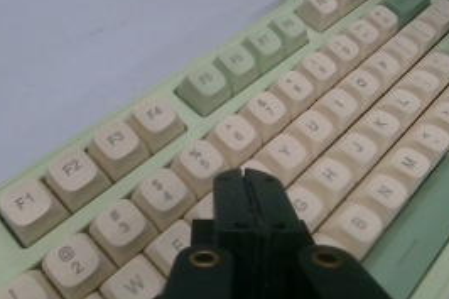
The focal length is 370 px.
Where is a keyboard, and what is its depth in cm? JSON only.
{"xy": [373, 97], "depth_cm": 16.8}
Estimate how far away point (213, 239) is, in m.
0.082
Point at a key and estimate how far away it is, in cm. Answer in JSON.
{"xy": [31, 210], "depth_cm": 12.2}
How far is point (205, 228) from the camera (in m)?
0.087
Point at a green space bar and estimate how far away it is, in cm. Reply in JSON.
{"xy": [399, 259], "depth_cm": 12.5}
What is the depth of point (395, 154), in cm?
14.9
